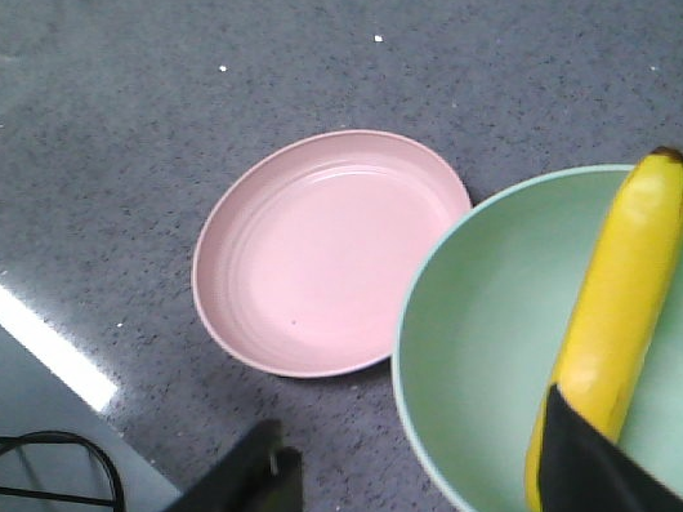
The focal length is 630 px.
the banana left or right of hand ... right
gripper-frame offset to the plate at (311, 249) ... left: 0.072 metres, down: 0.064 metres, forward: 0.339 metres
